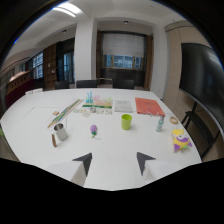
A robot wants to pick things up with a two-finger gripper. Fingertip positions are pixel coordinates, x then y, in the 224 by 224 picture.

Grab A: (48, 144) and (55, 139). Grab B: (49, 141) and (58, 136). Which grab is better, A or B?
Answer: B

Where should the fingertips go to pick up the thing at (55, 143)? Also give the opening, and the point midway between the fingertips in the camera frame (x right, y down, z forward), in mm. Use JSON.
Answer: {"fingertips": [[50, 137], [57, 139]], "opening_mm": 51, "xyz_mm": [-337, 151, 408]}

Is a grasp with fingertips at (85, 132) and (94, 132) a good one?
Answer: No

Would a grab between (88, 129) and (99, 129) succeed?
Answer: Yes

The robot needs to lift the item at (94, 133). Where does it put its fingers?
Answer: [[88, 130], [98, 130]]

